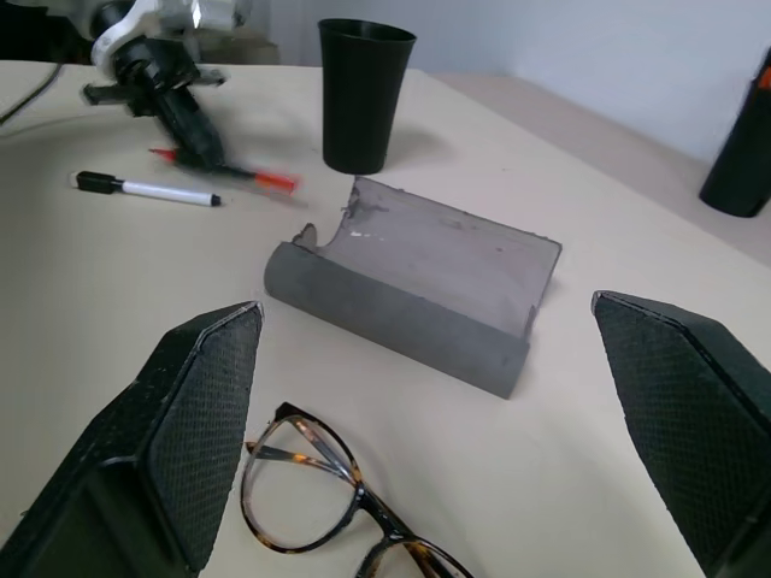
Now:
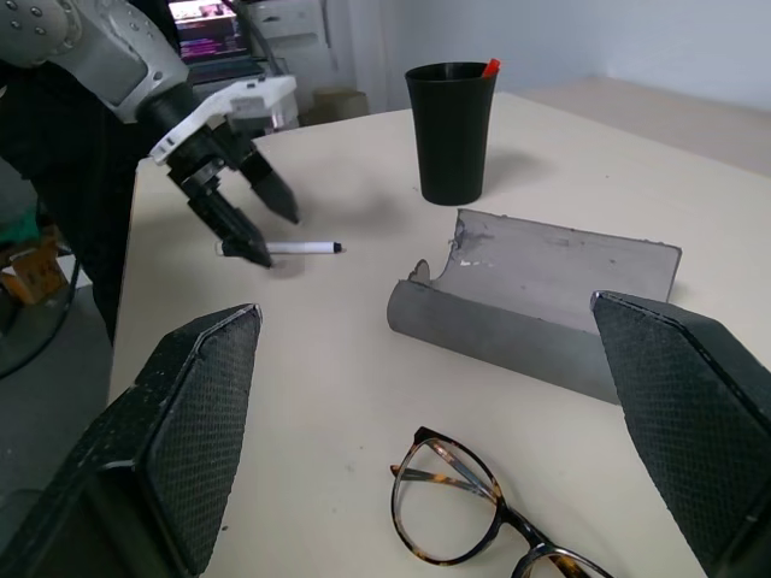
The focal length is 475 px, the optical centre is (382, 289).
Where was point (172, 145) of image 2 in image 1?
moved
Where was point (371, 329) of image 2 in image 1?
[245, 291]
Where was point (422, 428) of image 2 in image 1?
[285, 403]
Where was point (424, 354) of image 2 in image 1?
[299, 324]
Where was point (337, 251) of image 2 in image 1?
[215, 204]
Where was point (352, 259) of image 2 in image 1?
[230, 214]
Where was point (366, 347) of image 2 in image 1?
hidden
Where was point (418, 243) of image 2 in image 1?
[307, 206]
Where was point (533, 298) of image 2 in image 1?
[419, 277]
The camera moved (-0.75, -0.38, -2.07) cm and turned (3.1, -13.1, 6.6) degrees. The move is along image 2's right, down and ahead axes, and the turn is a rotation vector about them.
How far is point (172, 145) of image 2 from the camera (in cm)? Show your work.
Match in image 1: it moved, so can't triangulate
Depth ~ 33.0 cm
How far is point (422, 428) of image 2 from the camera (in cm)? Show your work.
Match in image 1: (285, 403)
Lens distortion: small
Corrected for the turn = (285, 403) rotated by (-3.1, 13.1, -6.6) degrees = (409, 433)
Shift in x = 409 - 422 = -13 px
Pixels from centre = 409 - 382 = 27 px
Depth = (focal length * move right - pixels from centre * move ahead) / shift = (475 * (-0.75) - 27 * (-2.07)) / (-13) = (-356.25 - (-55.89)) / (-13) = -300.36 / (-13) = 23.1 cm
